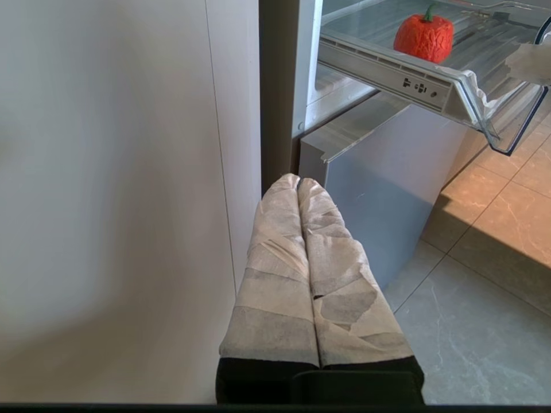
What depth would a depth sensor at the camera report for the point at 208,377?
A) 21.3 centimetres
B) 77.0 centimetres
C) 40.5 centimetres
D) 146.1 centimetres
B
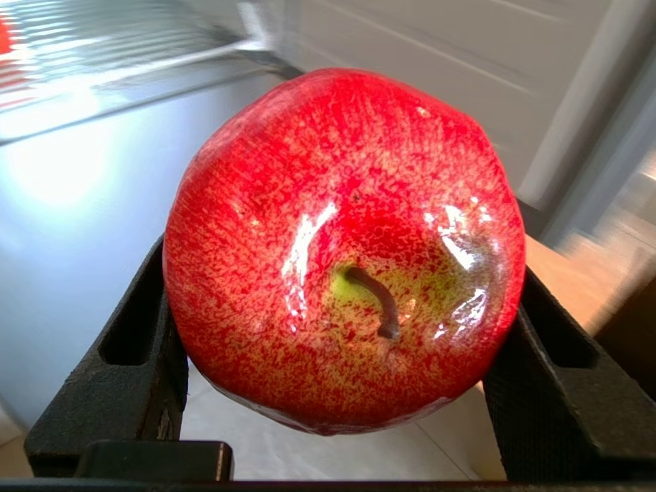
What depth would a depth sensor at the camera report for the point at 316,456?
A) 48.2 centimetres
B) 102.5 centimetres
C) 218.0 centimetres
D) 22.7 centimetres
B
